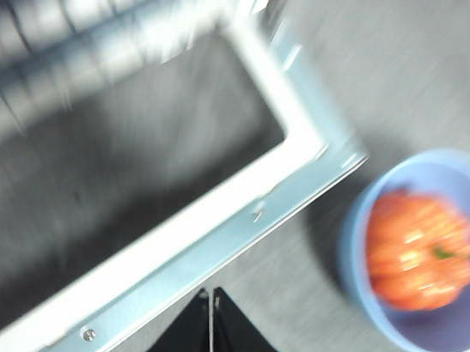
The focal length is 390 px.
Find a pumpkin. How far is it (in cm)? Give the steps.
Position in the image: (422, 246)
Endpoints: (418, 309), (425, 195)
Apparent size = sqrt((425 - 418)^2 + (309 - 195)^2) = 114 px
True size ≈ 7.8 cm
Depth = focal length * true size / apparent size = 390 * 7.8 / 114 = 26.7 cm
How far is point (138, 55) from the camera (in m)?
0.277
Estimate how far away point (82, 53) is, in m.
0.265
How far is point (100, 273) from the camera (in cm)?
22.0
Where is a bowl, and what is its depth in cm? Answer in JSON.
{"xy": [444, 172], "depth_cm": 28.7}
